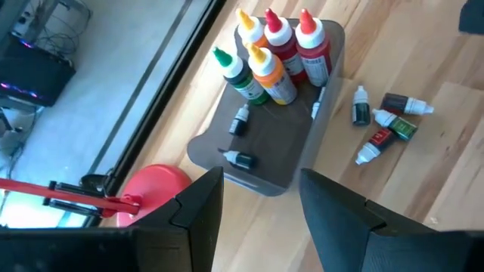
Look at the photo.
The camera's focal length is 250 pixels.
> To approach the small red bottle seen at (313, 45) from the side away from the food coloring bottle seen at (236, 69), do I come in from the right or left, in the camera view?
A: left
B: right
B: right
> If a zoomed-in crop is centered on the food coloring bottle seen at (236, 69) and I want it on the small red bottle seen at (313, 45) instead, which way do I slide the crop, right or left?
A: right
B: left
A: right
